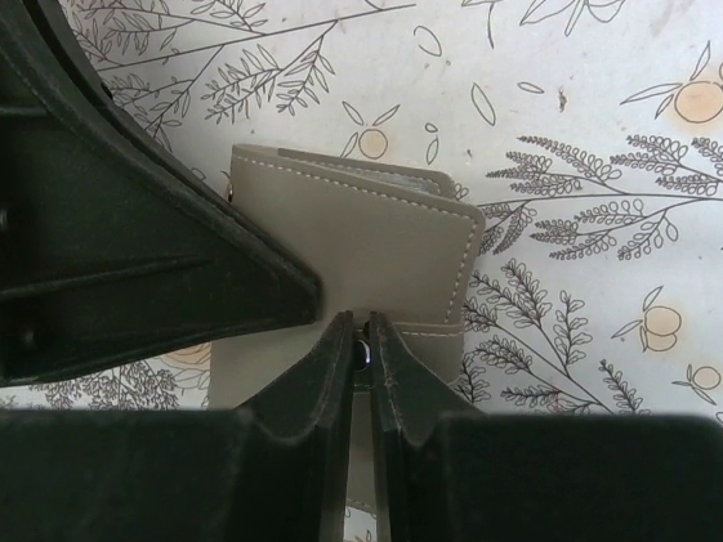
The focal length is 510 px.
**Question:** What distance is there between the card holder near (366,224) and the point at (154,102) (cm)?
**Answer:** 9.3

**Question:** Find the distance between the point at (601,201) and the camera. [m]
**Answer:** 0.141

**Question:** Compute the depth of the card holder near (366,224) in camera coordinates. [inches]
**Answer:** 5.8

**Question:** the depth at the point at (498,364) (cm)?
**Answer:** 16.0

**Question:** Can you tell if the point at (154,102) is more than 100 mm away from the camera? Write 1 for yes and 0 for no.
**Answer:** 1

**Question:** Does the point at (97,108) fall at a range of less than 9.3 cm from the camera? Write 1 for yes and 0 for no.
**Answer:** 0

